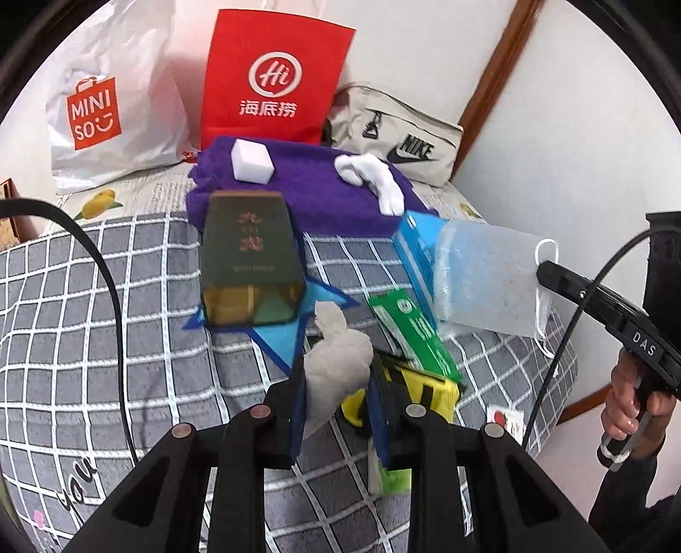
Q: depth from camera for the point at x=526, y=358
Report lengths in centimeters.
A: Approximately 28.6 cm.
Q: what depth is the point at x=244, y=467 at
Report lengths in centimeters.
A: Approximately 5.4 cm.
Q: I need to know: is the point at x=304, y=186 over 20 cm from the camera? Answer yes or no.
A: Yes.
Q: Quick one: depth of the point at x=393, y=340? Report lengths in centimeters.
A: Approximately 25.6 cm.
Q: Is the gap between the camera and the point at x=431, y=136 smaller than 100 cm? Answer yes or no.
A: Yes.
